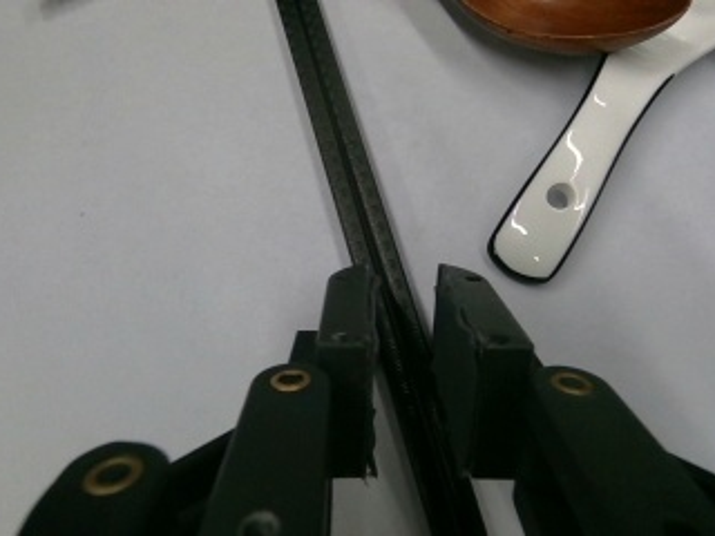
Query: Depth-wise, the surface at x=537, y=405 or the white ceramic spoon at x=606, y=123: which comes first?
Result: The surface at x=537, y=405
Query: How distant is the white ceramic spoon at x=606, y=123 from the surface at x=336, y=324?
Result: 9.2 cm
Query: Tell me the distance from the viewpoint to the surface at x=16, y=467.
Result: 10.2 cm
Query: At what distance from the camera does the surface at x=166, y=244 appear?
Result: 12.1 cm
